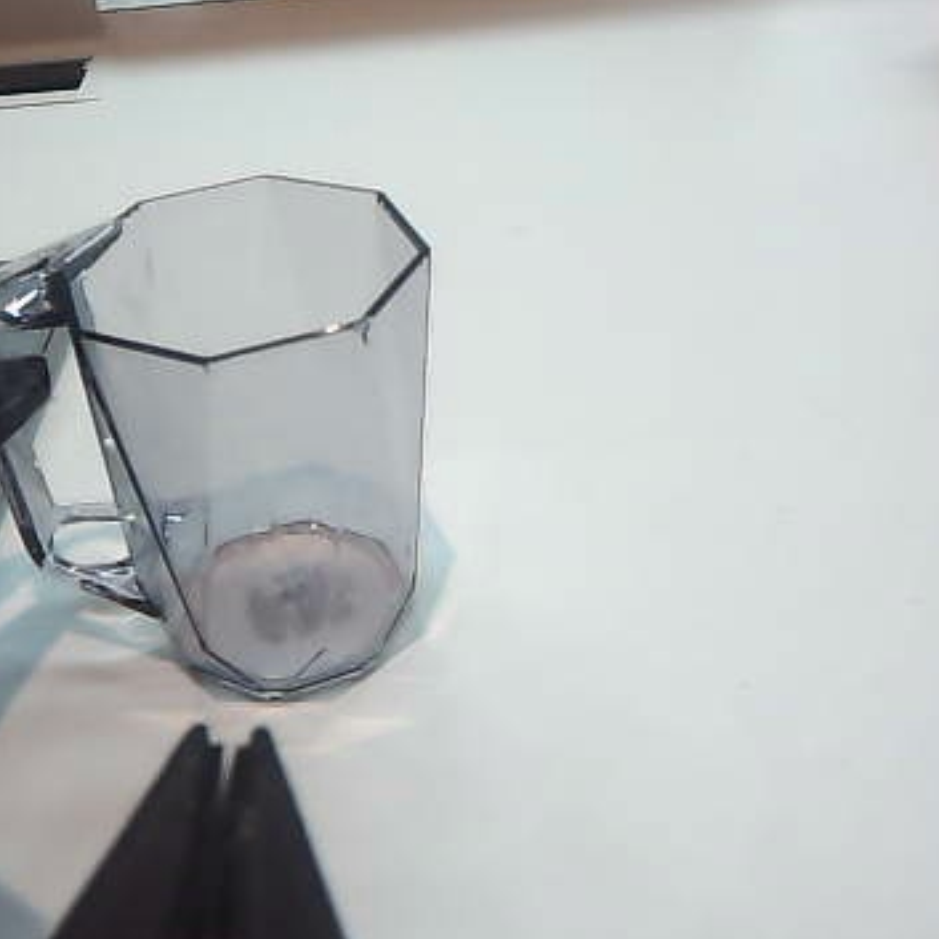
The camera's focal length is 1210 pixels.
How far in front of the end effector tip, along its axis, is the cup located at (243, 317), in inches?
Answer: 7.5
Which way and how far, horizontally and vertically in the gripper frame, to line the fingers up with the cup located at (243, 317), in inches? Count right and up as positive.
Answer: [-0.8, -3.0]
